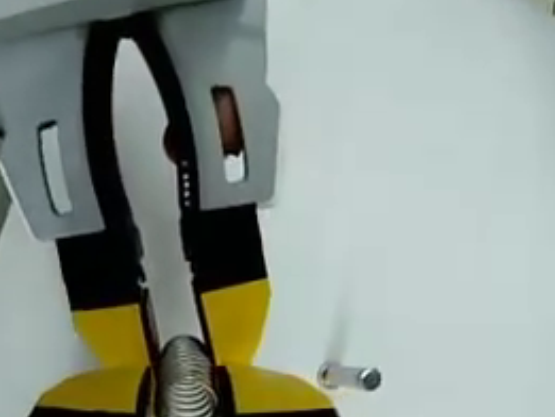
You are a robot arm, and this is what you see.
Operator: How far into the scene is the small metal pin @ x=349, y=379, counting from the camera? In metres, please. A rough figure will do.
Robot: 0.21 m or so.
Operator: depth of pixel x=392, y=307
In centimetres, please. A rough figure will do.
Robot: Pixel x=392, y=307 sits about 27 cm away.
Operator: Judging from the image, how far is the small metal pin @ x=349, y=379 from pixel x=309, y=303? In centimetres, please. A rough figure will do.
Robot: Around 6 cm, point to point.
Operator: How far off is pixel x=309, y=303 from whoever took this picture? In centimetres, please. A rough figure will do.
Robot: 26 cm.
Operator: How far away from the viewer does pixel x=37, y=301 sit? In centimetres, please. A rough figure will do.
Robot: Estimated at 23 cm.
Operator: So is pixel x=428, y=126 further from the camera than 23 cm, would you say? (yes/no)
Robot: yes
